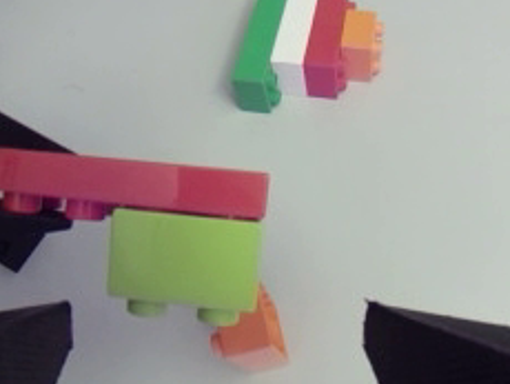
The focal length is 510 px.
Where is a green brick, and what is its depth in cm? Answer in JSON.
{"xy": [182, 256], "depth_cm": 10.1}
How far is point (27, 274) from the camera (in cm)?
29.1
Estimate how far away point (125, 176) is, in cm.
10.1
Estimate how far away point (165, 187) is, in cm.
10.0
